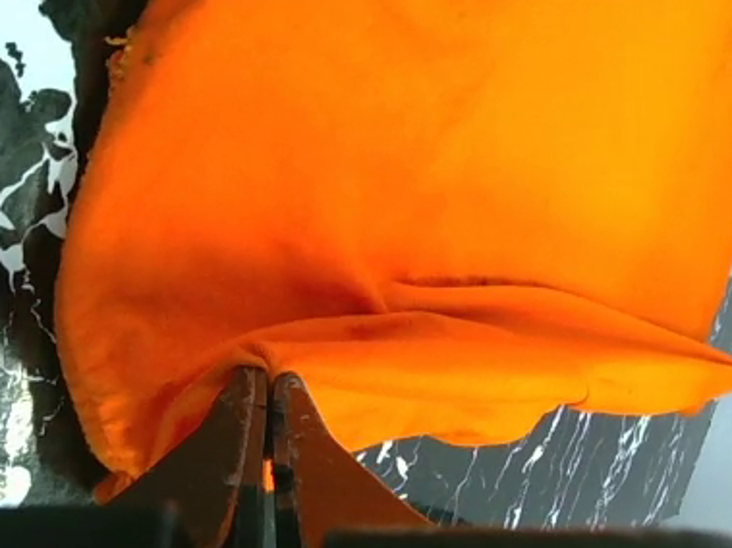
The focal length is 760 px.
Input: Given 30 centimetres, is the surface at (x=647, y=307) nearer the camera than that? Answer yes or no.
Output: no
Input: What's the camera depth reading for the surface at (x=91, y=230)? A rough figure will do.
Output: approximately 16 centimetres
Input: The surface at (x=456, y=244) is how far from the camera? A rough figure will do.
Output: approximately 28 centimetres
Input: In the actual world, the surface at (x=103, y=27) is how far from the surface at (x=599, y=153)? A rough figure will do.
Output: approximately 26 centimetres
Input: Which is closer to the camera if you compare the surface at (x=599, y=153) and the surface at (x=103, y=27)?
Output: the surface at (x=103, y=27)
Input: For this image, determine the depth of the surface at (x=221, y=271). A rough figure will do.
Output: approximately 19 centimetres
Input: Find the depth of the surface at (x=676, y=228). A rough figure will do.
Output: approximately 47 centimetres
